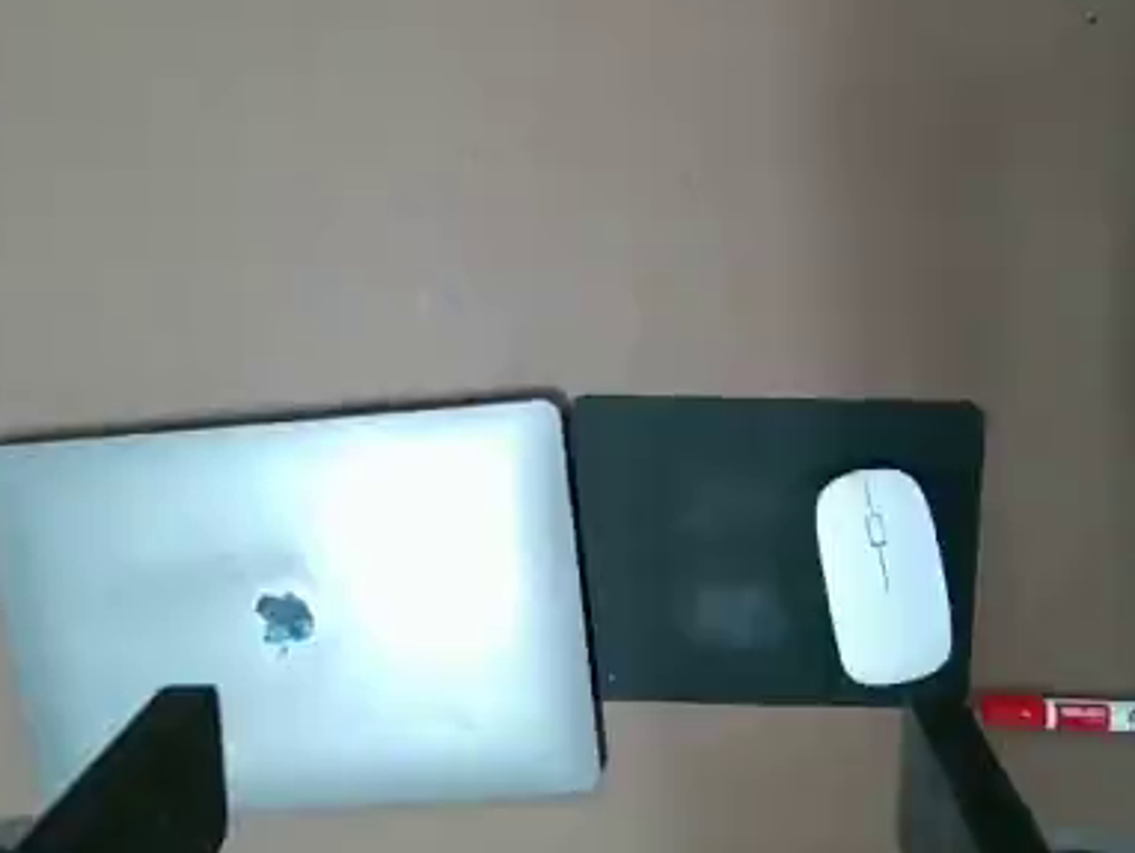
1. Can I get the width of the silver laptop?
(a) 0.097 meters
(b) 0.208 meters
b
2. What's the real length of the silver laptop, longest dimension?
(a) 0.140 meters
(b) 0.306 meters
b
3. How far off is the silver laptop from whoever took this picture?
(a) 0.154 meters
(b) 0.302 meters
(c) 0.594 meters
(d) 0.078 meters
c
